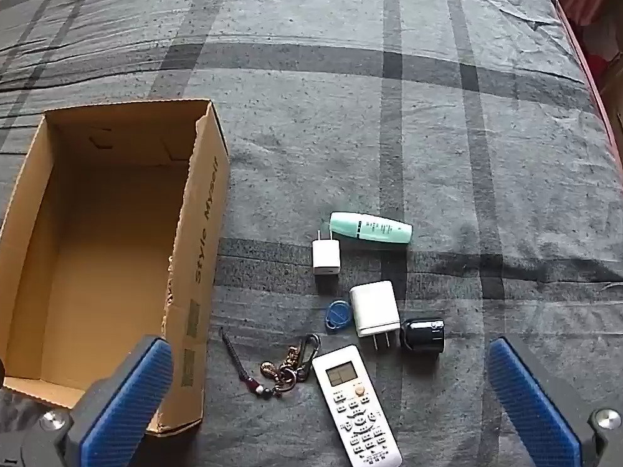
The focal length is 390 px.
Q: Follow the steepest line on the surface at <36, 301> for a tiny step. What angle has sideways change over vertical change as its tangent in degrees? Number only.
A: 2
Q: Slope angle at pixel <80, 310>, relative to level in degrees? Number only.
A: 1
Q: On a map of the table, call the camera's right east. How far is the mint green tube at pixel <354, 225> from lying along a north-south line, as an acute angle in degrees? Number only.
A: 78
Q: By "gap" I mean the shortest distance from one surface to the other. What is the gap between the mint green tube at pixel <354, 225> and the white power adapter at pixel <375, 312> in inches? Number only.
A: 2
